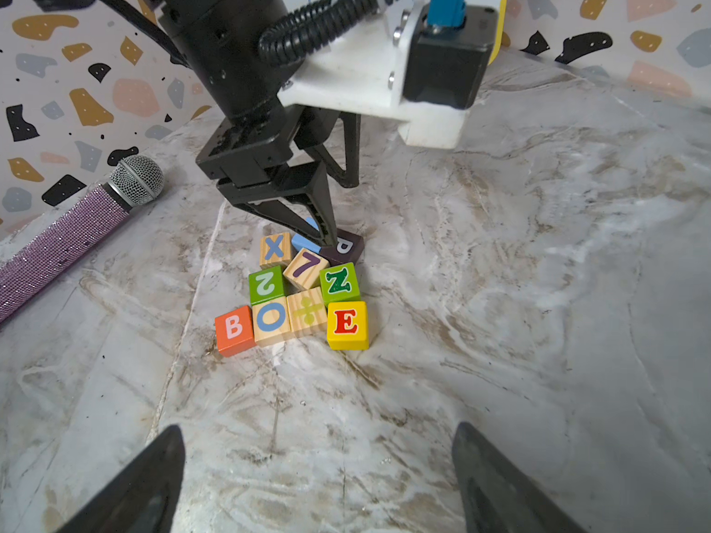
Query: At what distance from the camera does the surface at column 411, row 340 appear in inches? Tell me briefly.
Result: Approximately 9.2 inches.
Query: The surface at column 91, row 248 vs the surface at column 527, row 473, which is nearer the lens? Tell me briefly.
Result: Should be the surface at column 527, row 473.
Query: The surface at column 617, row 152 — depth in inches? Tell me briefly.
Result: About 11.8 inches from the camera.
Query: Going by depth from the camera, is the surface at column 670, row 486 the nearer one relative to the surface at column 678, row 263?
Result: yes
